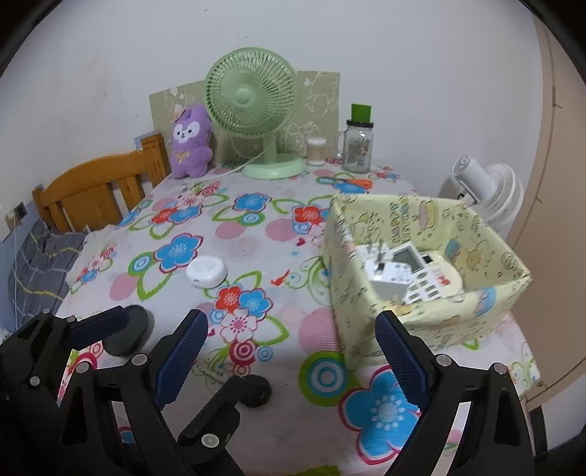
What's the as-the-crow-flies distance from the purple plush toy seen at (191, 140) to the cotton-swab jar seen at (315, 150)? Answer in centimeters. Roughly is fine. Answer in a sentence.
The actual distance between the purple plush toy seen at (191, 140) and the cotton-swab jar seen at (315, 150) is close to 35 centimetres.

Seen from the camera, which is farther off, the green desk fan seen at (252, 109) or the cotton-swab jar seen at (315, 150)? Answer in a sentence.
Ranking the green desk fan seen at (252, 109) and the cotton-swab jar seen at (315, 150) by depth, the farther comes out as the cotton-swab jar.

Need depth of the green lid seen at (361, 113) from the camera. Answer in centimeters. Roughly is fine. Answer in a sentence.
From the lens, the green lid seen at (361, 113) is about 48 centimetres away.

